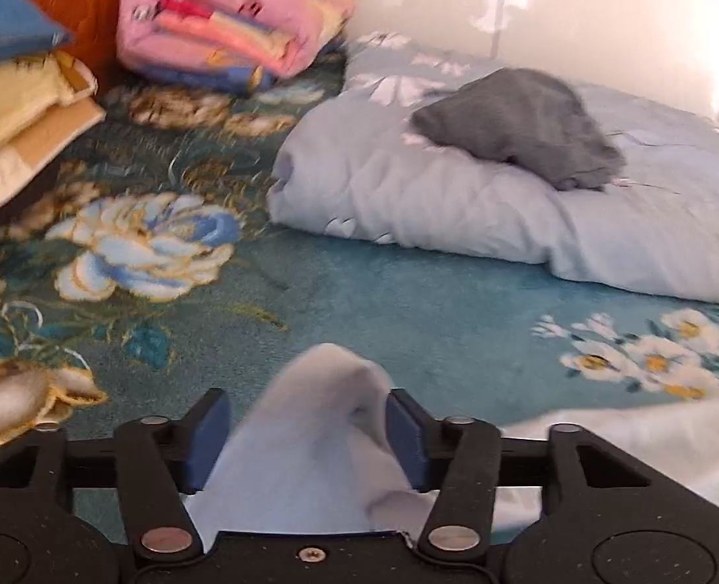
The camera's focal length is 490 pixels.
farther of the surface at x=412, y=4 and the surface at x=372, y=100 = surface at x=412, y=4
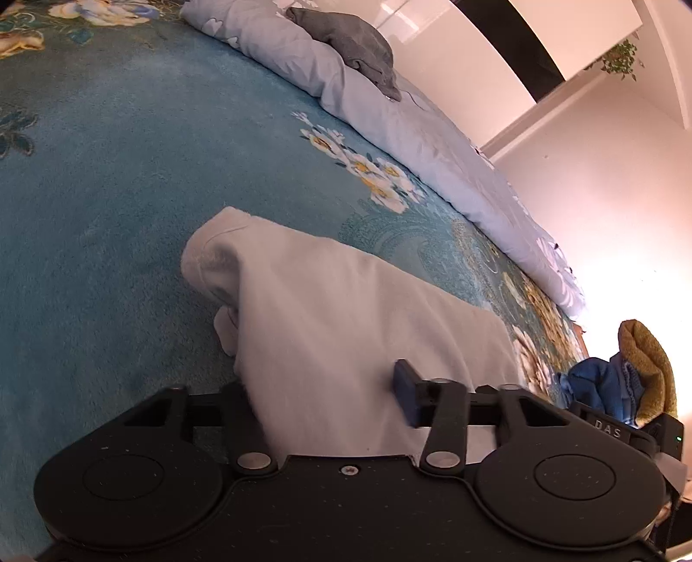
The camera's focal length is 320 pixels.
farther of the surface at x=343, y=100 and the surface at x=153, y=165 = surface at x=343, y=100
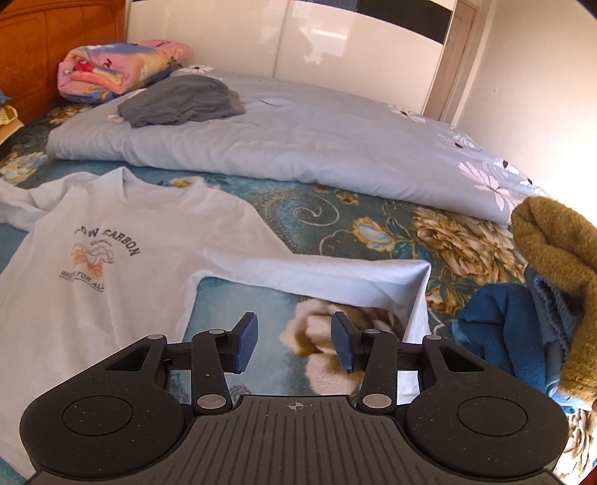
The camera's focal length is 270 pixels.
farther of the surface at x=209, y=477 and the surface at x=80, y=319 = surface at x=80, y=319
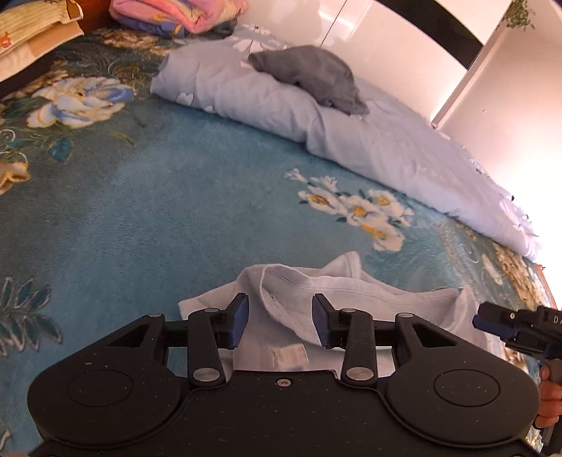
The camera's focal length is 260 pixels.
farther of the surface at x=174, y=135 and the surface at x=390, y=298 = surface at x=174, y=135
